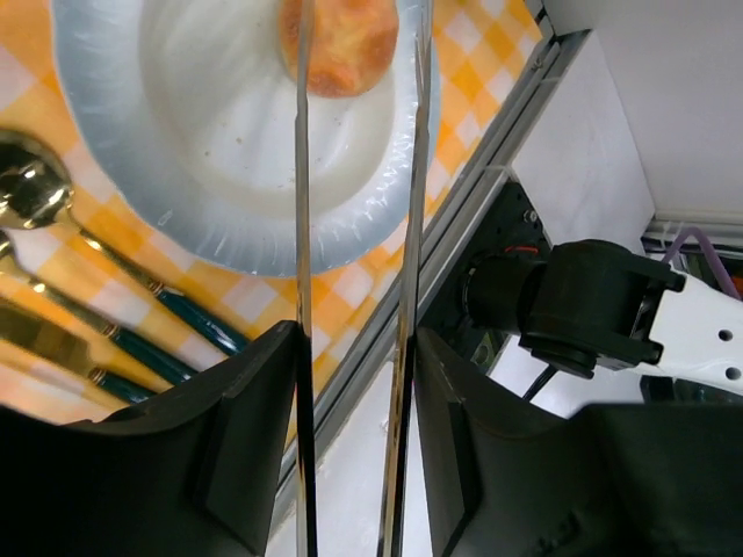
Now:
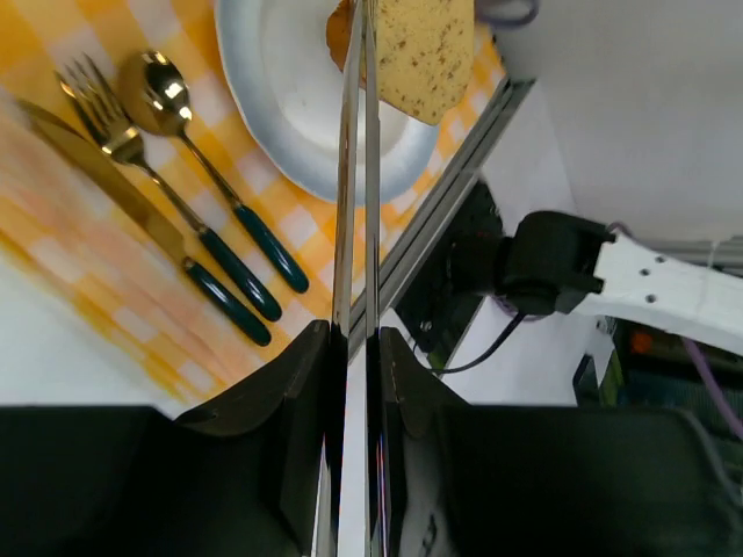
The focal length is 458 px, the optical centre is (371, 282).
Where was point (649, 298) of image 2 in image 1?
[730, 373]
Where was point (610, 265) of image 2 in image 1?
[672, 324]
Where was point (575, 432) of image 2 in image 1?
on the gripper
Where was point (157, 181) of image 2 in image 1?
[41, 287]
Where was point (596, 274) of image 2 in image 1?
[652, 336]
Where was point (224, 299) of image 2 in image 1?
hidden
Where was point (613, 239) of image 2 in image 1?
[679, 285]
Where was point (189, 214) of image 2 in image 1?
[93, 315]
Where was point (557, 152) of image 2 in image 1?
[622, 119]
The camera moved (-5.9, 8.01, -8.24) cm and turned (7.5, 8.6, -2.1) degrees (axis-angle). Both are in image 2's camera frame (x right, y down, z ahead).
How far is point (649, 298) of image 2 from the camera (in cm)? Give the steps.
In image 1: (730, 373)
Lens distortion: small
Without the rotation = (730, 373) rotated by (-7.5, -8.6, 2.1) degrees = (636, 436)
Shift in y = 436 − 298 = 138 px
Pixels from centre = 436 − 282 = 154 px
Depth = (focal length × move down − pixels from centre × move ahead) / shift = (458 × 8.01 − 154 × (-8.24)) / 138 = (3668.58 − (-1268.96)) / 138 = 4937.54 / 138 = 35.8 cm
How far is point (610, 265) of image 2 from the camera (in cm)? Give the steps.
In image 1: (672, 324)
Lens distortion: small
Without the rotation = (672, 324) rotated by (-7.5, -8.6, 2.1) degrees = (584, 389)
Shift in y = 389 − 265 = 124 px
Pixels from centre = 389 − 282 = 107 px
Depth = (focal length × move down − pixels from centre × move ahead) / shift = (458 × 8.01 − 107 × (-8.24)) / 124 = (3668.58 − (-881.68)) / 124 = 4550.26 / 124 = 36.7 cm
